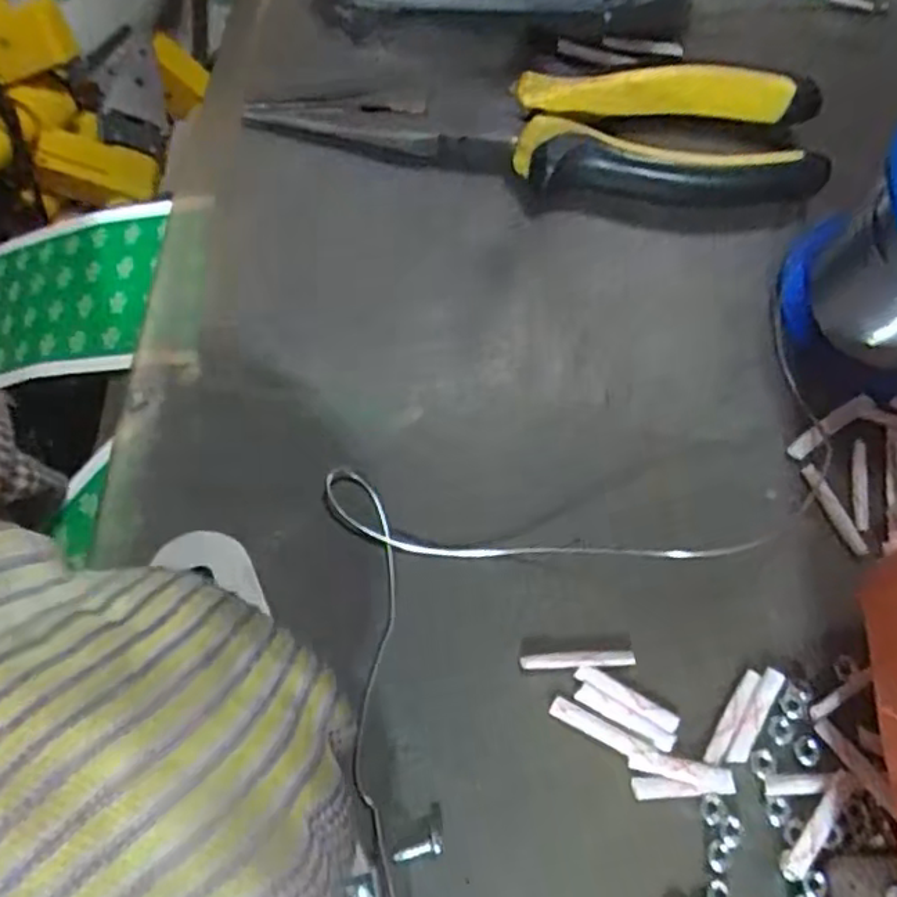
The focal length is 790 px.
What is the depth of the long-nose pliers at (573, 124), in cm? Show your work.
Edges: (243, 117), (813, 117)
Physical size across the line of sight ~ 18.5 cm
Apparent size = 813 - 243 = 570 px
Distance from the camera = focal length * physical size / apparent size = 790 * 18.5 / 570 = 25.6 cm
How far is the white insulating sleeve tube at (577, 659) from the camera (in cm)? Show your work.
Edges: (519, 662), (635, 657)
Physical size across the line of sight ~ 3.2 cm
Apparent size = sqrt((635 - 519)**2 + (662 - 657)**2) = 116 px
Distance from the camera = focal length * physical size / apparent size = 790 * 3.2 / 116 = 21.8 cm
